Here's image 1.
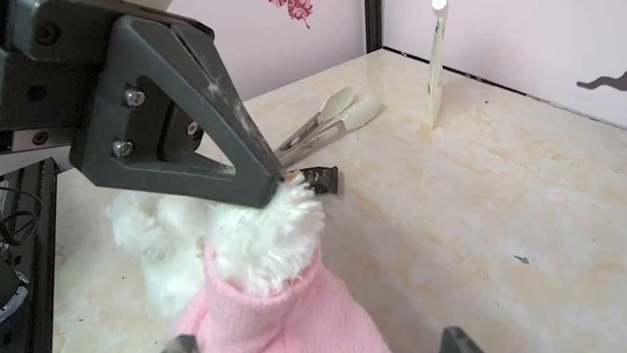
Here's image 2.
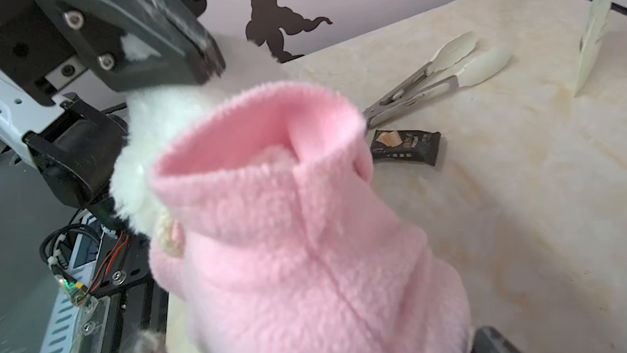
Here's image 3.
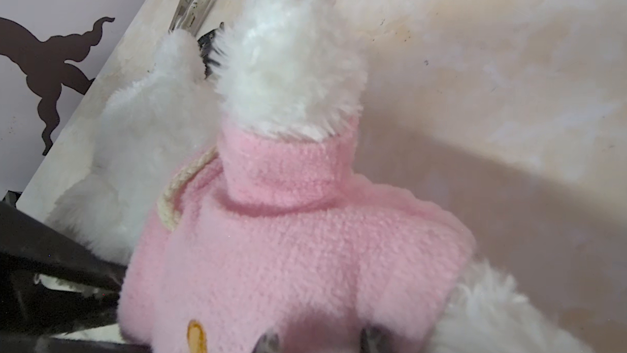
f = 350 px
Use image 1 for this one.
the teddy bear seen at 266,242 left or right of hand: left
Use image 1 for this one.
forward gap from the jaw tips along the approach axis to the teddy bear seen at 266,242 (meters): 0.042
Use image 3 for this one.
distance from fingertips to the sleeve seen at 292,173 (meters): 0.045
